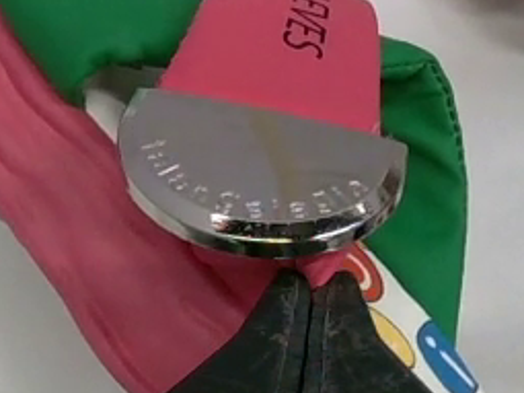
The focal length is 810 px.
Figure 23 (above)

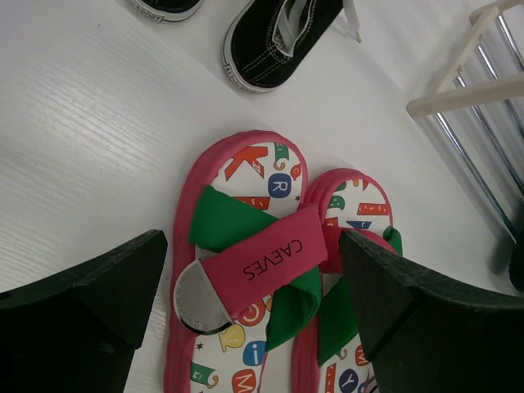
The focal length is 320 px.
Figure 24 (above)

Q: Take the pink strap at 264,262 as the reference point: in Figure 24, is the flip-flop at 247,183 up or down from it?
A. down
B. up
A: B
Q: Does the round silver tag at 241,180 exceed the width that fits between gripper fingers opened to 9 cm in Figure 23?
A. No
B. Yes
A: A
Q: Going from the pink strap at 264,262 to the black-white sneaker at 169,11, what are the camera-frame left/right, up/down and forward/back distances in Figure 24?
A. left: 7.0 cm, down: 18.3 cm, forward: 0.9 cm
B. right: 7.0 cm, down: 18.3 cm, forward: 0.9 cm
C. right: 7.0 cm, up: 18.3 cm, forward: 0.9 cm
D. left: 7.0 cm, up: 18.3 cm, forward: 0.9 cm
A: D
